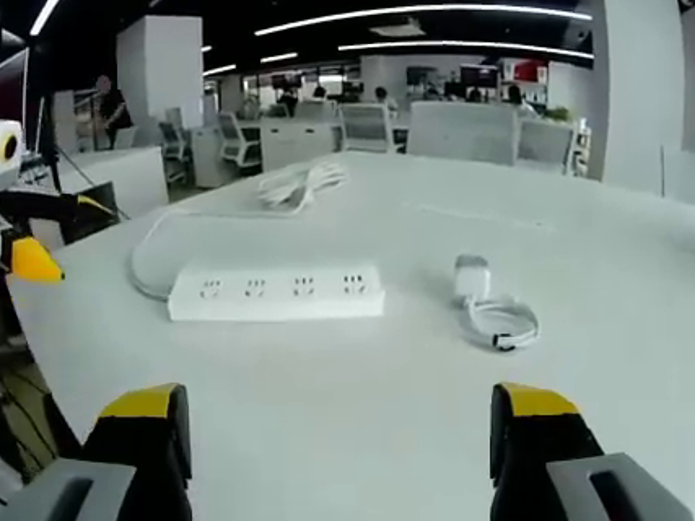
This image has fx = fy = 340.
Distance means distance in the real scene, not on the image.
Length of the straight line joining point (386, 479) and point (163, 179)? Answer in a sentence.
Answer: It's about 2.35 m.
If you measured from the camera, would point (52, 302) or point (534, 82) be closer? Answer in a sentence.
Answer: Pretty sure it's point (52, 302).
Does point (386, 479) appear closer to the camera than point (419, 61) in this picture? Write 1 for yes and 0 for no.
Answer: 1
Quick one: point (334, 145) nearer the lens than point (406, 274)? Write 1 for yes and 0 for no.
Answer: 0
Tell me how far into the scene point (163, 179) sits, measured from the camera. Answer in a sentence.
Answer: It's roughly 2.04 m from the lens.
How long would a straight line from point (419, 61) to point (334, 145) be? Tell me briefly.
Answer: Roughly 2.97 m in a straight line.
